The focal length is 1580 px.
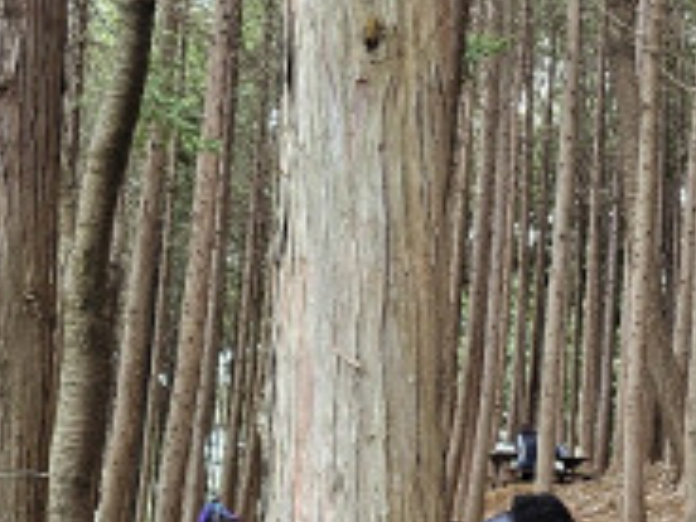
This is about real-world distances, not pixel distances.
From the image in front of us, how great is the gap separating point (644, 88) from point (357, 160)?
36.3 ft

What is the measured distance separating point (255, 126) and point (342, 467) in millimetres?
19682

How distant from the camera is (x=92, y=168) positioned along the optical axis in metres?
9.96

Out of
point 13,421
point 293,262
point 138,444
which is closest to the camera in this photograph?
point 293,262

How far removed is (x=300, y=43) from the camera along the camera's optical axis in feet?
10.8

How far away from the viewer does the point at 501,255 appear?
17.9 meters

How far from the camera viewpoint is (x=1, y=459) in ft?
16.7

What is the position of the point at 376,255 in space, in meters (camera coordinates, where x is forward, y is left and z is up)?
(3.17, -0.06, 0.01)

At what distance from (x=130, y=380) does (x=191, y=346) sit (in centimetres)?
146

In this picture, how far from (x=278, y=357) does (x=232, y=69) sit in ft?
32.4

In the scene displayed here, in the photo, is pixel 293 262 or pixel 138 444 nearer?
pixel 293 262

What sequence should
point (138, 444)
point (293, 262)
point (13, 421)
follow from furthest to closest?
point (138, 444)
point (13, 421)
point (293, 262)

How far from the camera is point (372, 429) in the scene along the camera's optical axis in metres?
3.10

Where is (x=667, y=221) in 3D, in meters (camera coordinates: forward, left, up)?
(29.06, -5.93, 0.74)

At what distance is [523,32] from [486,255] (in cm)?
521

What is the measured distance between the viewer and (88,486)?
9.90 m

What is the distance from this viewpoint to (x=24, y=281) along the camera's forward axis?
522cm

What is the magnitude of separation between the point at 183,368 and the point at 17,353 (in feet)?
28.6

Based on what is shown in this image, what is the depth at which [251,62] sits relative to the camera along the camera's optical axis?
70.4ft

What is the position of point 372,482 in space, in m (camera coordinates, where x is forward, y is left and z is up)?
(3.07, -0.05, -0.43)

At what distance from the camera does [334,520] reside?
10.0 ft
